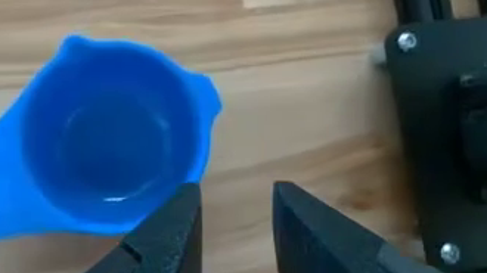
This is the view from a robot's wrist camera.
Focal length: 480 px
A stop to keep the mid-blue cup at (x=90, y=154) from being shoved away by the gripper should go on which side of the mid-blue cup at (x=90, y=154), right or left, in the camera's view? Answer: left
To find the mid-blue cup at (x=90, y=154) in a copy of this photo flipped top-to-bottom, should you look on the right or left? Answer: left
